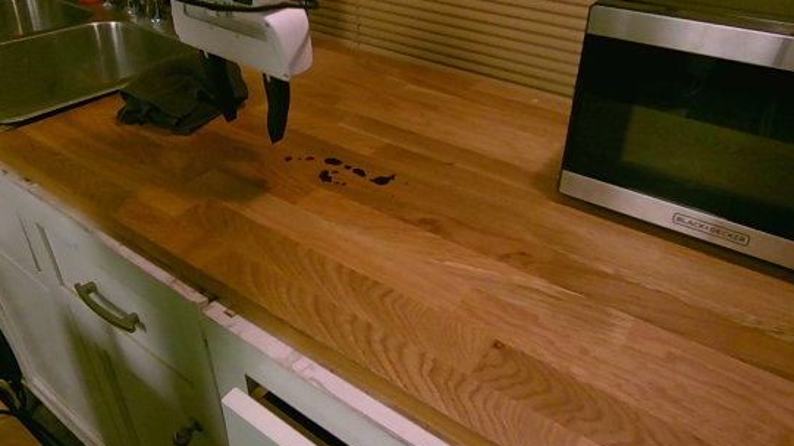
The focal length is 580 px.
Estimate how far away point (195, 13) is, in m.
0.654
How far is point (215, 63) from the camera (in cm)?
68.3
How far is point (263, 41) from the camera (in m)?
0.595
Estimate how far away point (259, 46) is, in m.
0.603
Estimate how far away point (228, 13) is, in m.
0.612
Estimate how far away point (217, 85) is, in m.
0.701
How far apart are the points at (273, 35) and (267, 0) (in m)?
0.034
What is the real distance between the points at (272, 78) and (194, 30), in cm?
12.2
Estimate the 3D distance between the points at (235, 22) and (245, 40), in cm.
2.2
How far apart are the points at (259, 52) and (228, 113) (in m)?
0.142
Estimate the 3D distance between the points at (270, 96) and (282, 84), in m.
0.018
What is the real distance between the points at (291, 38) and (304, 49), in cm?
2.1
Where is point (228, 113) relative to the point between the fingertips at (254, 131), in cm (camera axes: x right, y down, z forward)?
-3.5, -2.3, 0.9
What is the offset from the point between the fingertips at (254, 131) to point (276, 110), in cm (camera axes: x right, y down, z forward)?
3.8, -1.9, -6.0
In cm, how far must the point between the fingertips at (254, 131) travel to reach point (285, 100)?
8.0
